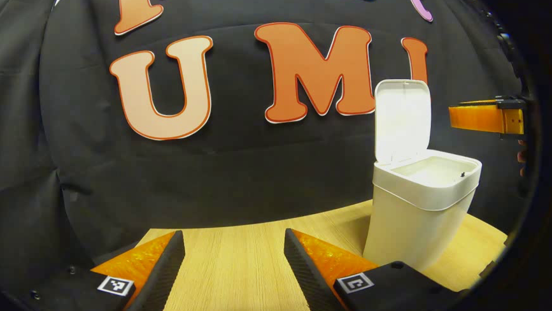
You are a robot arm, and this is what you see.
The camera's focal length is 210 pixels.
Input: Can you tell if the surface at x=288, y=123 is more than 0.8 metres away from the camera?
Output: No
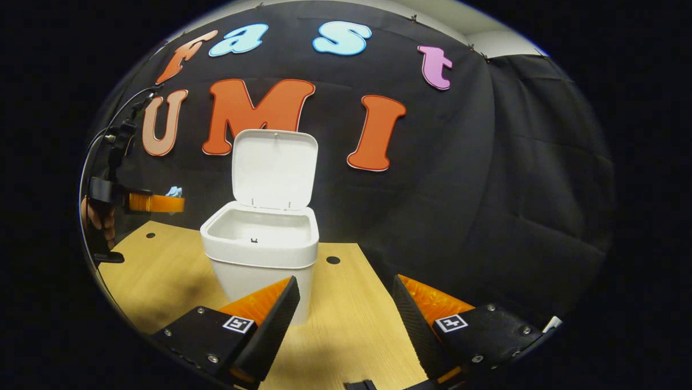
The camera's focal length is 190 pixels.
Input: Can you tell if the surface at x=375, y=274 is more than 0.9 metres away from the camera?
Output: No
